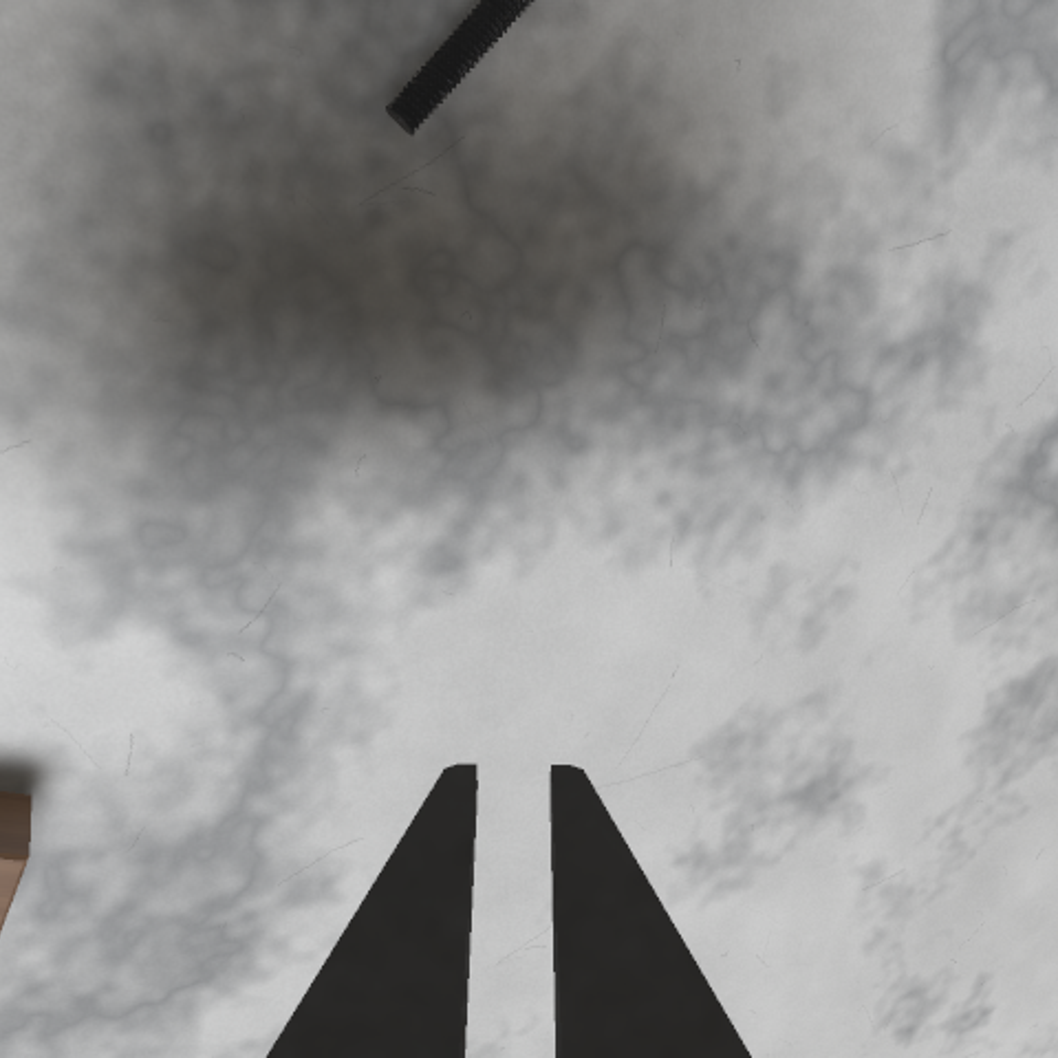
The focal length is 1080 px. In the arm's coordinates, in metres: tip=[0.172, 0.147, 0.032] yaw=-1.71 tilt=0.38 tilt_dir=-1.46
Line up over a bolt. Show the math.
Bolt: pixel (452, 60)
Where the gripper would land: (387, 563)
Error right in the image ≈ 0.012 m
Error up in the image ≈ 0.087 m
Image right, in the arm's axes = (cos(yaw), sin(yaw)) = (cos(-1.71), sin(-1.71)) = (-0.139, -0.990)
Image up, in the arm's axes = (-sin(yaw), cos(yaw)) = (0.990, -0.139)
Move = error right · image right + error up · image up = 0.012 · (-0.139, -0.990) + 0.087 · (0.990, -0.139) = (0.084, -0.024) m
Target = tip + move = (0.172, 0.147) + (0.084, -0.024) = (0.256, 0.123) m
Distance to move = √(0.084² + (-0.024)²) = 0.087 m
Lined up before the move (within 0.02 m)? 0.087 ≥ 0.02, so no
